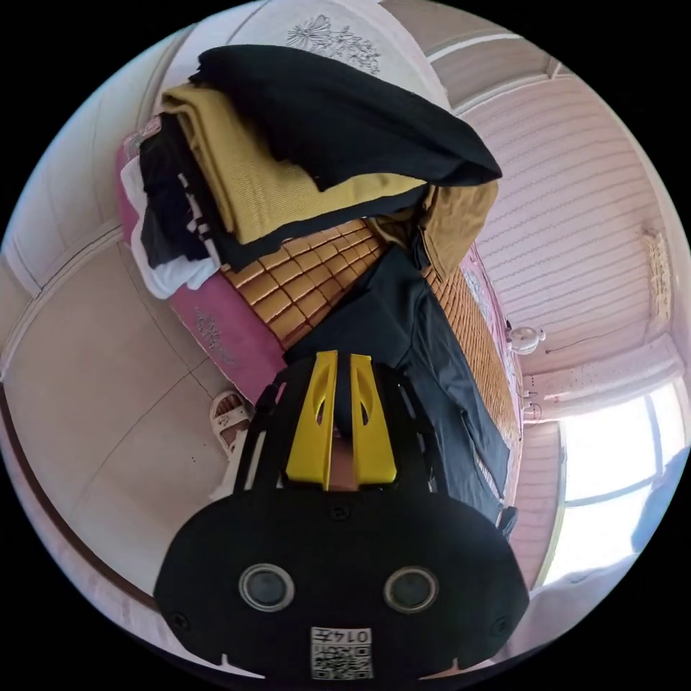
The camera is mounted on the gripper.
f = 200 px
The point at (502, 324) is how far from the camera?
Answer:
125 centimeters.
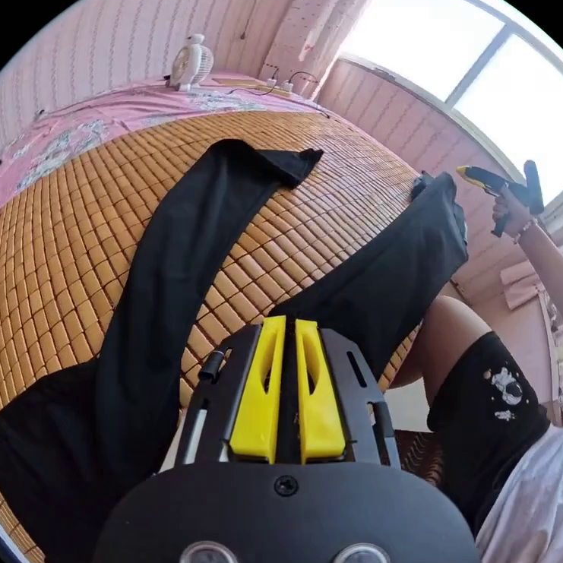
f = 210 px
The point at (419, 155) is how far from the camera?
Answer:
122 centimeters.
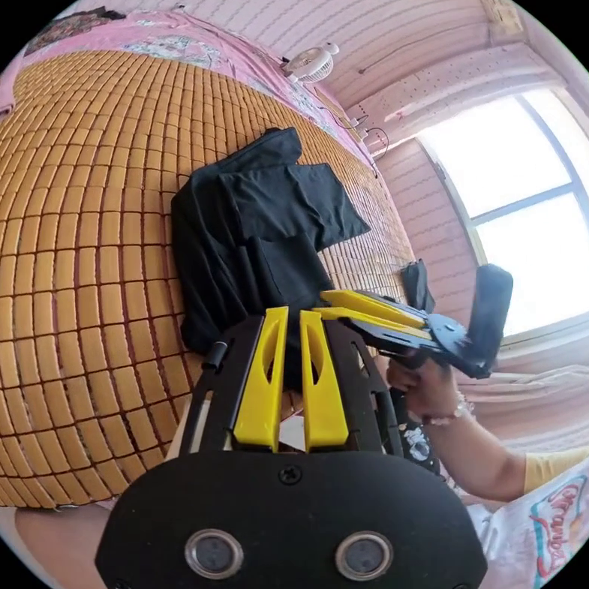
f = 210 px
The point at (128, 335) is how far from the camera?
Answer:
16 centimeters.
